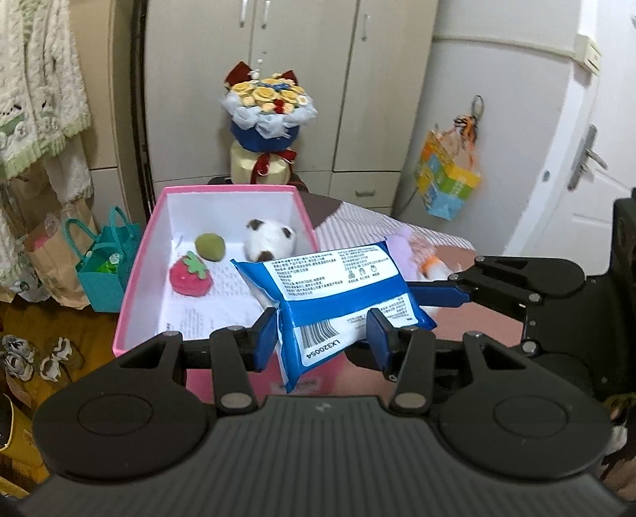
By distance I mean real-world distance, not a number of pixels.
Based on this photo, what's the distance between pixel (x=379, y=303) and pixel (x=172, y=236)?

15.4 inches.

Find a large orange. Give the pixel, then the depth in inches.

This photo doesn't show any large orange.

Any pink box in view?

Yep.

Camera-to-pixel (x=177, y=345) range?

3.3 inches.

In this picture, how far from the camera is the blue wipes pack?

6.7 inches.

